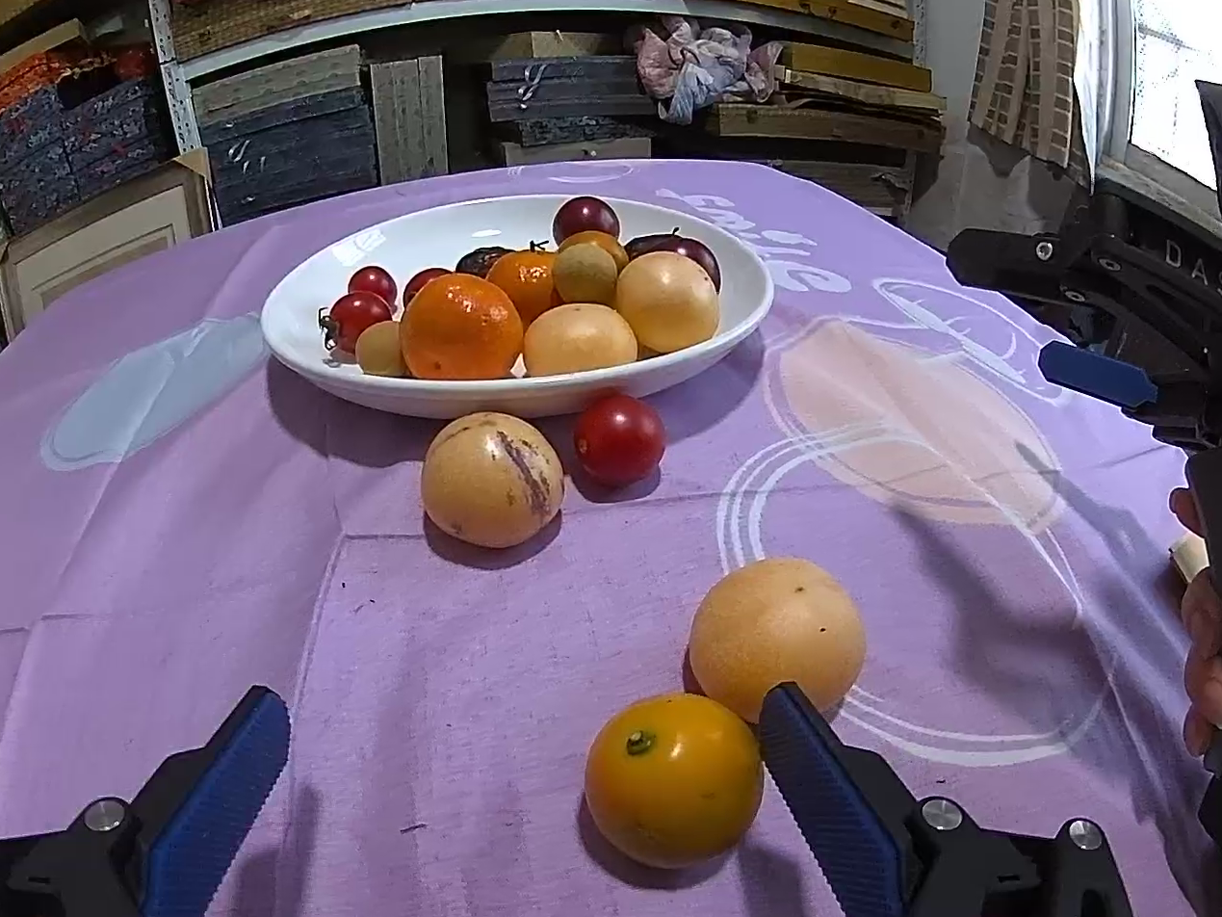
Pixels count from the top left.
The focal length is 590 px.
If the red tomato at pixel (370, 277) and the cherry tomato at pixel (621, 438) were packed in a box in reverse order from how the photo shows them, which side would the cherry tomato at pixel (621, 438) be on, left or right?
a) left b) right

a

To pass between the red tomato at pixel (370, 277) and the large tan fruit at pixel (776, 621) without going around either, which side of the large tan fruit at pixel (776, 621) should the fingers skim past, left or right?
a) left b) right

a

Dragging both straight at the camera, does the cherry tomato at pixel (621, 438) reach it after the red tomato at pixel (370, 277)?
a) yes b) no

b

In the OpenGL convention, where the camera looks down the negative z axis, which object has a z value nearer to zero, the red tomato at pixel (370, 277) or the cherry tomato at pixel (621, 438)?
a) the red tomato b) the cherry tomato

b

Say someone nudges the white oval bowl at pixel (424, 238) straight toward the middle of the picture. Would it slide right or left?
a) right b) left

a

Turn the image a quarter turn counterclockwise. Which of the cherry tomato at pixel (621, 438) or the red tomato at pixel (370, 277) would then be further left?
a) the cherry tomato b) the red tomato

b

